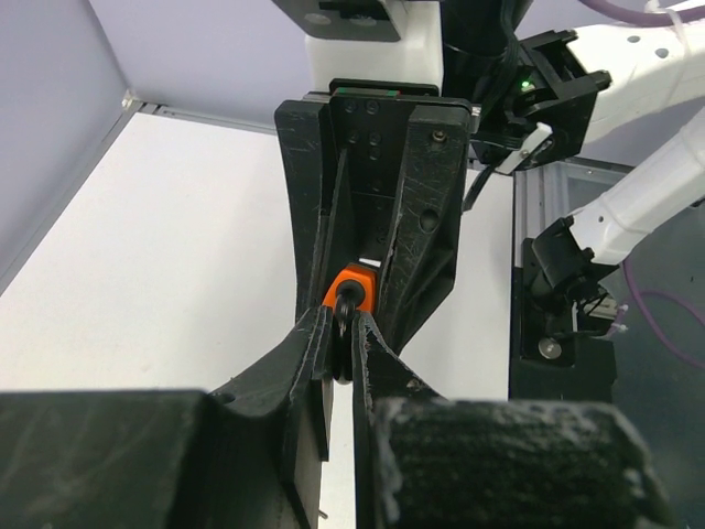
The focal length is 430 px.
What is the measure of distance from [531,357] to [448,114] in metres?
0.479

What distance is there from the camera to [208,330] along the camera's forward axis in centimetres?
57.8

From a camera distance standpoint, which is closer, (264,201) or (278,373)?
(278,373)

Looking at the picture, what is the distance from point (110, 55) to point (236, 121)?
243 millimetres

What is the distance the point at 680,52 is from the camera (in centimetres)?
26.7

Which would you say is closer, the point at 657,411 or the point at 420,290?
the point at 420,290

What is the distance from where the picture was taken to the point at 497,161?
27.8 cm

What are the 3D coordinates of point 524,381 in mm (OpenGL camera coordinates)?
(216, -145, -553)

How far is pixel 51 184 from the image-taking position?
680 mm

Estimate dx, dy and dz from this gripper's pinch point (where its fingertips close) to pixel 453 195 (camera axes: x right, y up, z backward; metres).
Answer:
(0.045, 0.047, -0.030)

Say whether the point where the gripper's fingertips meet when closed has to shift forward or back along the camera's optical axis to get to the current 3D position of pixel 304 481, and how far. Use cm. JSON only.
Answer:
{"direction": "back", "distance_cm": 8.3}

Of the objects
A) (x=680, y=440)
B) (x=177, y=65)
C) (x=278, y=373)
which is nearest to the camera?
(x=278, y=373)

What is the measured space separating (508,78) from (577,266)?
0.312 metres

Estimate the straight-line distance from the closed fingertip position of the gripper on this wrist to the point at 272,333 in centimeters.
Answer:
44.9

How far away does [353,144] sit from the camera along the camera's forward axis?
0.644 feet

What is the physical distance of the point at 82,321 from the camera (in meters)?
0.577

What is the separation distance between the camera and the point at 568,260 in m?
0.494

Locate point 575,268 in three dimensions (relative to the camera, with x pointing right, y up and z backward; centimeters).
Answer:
(24.6, 0.1, -48.5)

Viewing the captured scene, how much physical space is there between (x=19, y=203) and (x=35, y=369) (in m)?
0.261

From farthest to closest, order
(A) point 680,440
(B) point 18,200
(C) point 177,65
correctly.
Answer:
(C) point 177,65, (B) point 18,200, (A) point 680,440

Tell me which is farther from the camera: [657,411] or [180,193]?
[180,193]

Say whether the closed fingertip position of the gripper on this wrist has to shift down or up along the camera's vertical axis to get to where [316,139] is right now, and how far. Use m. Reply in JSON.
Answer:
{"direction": "up", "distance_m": 0.072}

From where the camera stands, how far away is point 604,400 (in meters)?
0.542

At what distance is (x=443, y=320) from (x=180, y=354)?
355 millimetres

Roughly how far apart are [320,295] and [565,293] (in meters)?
0.423

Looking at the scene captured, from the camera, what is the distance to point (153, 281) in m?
0.614

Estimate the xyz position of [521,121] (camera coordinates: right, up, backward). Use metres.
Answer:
(0.098, 0.088, -0.257)
